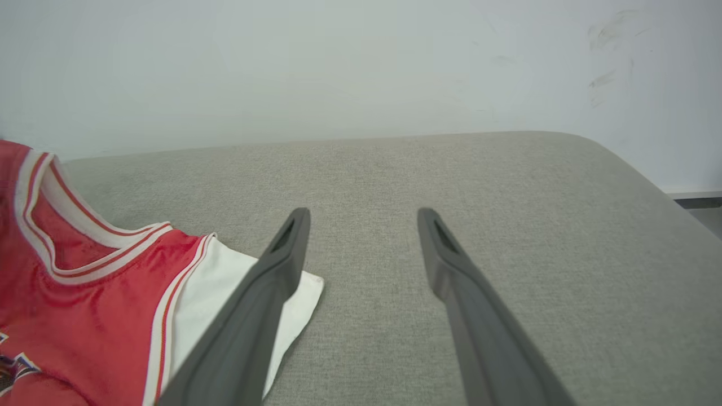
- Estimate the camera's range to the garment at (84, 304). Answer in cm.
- 22.0 centimeters
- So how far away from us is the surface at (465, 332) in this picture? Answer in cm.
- 6.8 centimeters
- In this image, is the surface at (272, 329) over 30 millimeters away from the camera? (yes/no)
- yes
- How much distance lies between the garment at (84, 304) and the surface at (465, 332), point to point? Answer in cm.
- 30.4 centimeters
